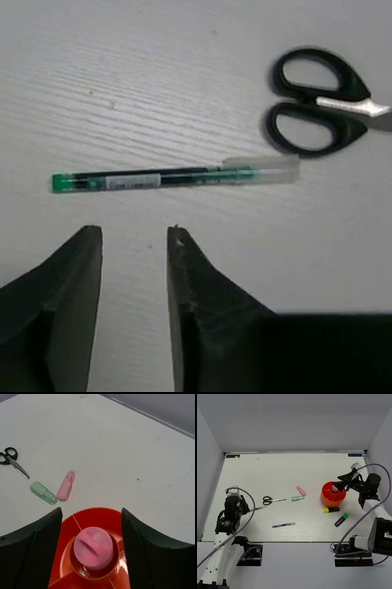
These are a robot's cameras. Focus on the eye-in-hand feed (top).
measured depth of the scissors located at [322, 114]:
29.5 cm
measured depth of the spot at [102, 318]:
26.7 cm
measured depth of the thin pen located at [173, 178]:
27.3 cm
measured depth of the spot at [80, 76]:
26.8 cm
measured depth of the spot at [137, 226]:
27.3 cm
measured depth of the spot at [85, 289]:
11.9 cm
